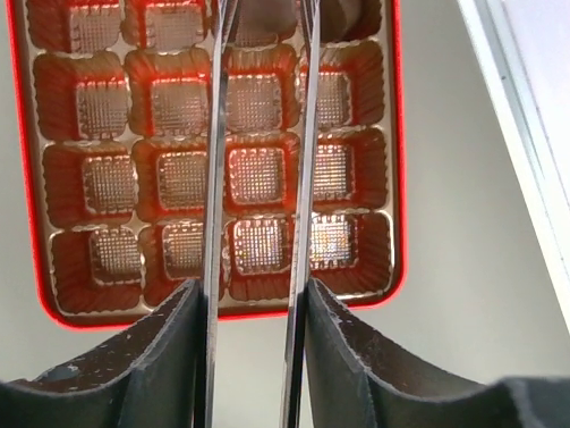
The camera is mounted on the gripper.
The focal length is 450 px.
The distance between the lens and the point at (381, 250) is 9.4 in.
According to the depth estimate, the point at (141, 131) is 9.0 in from the camera.
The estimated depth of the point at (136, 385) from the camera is 2.5 in.
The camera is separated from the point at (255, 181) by 10.5 in.
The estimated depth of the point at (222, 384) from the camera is 10.9 in.
